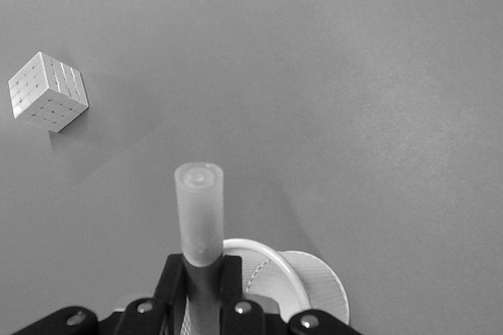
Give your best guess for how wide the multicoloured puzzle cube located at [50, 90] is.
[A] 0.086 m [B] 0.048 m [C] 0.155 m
A
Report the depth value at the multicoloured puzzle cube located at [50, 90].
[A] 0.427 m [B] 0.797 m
A
